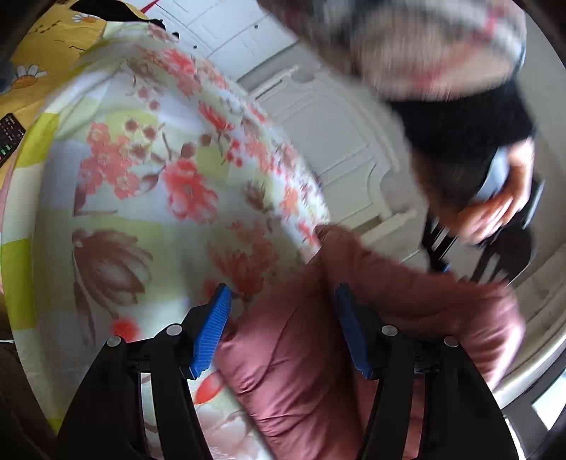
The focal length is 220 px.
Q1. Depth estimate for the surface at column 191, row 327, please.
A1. 0.07 m

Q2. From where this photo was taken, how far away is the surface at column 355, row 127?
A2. 1.26 m

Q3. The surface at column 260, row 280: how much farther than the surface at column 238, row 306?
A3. 0.03 m

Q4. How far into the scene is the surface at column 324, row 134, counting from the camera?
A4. 1.34 m

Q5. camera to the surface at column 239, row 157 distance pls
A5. 0.24 m

